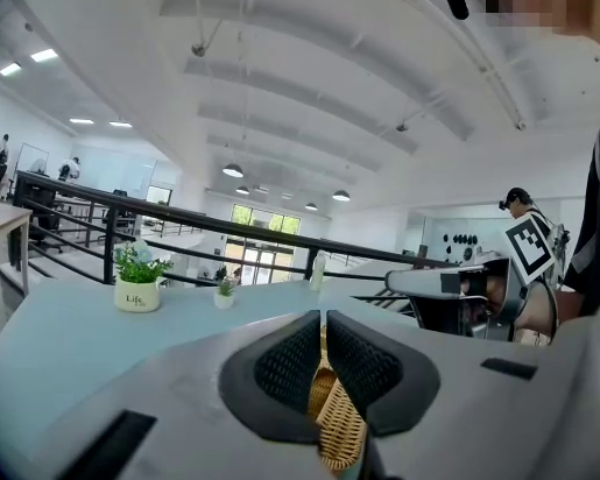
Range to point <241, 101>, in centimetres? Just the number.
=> 326.5
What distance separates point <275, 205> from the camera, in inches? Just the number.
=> 269.5
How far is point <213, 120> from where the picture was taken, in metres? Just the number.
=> 3.732
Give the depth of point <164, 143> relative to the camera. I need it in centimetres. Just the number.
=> 301.3
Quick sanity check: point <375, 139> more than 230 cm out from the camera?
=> Yes
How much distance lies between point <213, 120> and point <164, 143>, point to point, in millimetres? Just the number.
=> 1417
